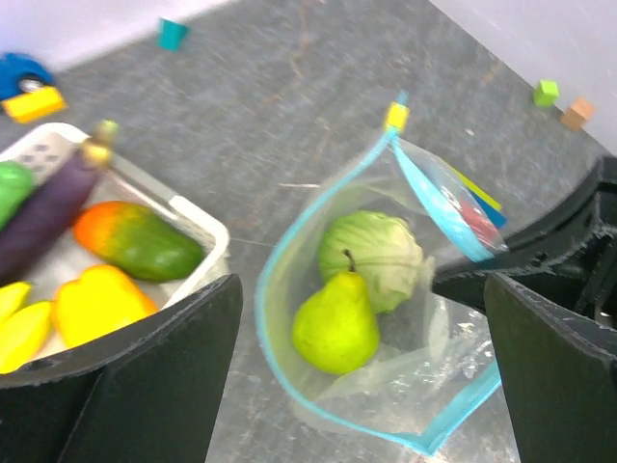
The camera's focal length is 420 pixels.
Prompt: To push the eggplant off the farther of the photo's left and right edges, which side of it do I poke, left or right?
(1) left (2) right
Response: (1)

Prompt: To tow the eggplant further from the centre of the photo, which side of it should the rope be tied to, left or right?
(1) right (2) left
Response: (2)

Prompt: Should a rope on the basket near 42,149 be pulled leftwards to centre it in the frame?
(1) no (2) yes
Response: (1)

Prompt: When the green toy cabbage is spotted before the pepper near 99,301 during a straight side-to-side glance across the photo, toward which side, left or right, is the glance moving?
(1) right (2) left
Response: (2)

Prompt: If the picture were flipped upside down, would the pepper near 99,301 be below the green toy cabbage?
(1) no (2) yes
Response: (1)

